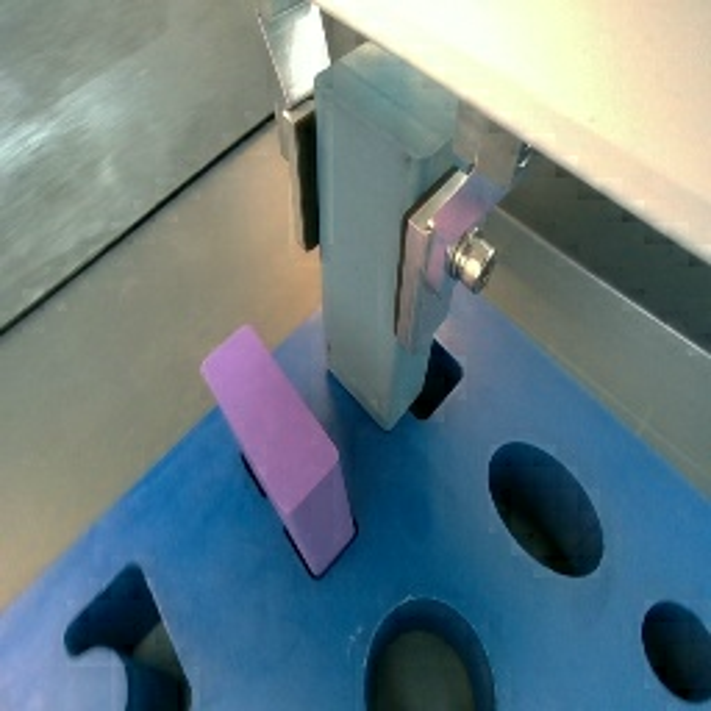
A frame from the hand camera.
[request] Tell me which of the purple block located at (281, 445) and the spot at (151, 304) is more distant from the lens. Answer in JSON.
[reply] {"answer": "spot at (151, 304)"}
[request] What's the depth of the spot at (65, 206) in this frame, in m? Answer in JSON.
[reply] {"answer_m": 0.316}
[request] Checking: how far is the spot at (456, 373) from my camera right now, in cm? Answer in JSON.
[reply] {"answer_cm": 20.2}
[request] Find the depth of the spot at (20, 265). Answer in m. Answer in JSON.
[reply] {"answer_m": 0.305}
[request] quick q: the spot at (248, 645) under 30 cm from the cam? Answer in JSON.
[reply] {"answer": true}
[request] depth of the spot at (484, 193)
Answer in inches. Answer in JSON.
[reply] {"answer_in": 4.2}
